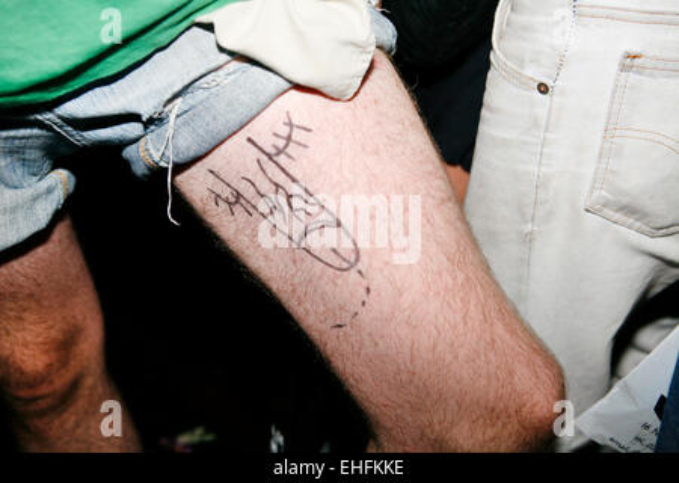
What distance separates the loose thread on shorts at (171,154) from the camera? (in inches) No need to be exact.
15
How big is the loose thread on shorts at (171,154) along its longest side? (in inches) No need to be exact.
4
